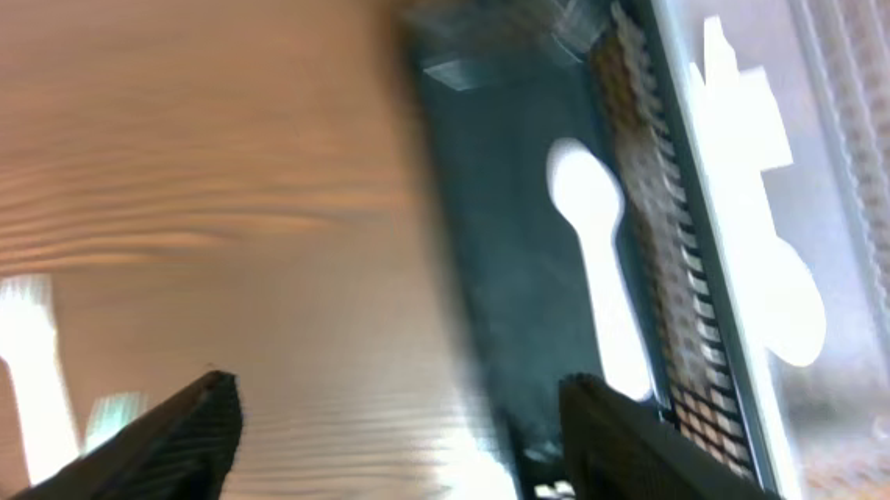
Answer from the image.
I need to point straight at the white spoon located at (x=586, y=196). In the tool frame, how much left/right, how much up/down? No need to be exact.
It's 12 cm right and 5 cm down.

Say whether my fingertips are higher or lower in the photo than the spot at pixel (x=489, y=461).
The fingertips are higher in the photo.

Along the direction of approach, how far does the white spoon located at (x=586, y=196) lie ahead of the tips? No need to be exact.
Still 21 cm.

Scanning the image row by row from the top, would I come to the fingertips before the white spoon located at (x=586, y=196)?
No.

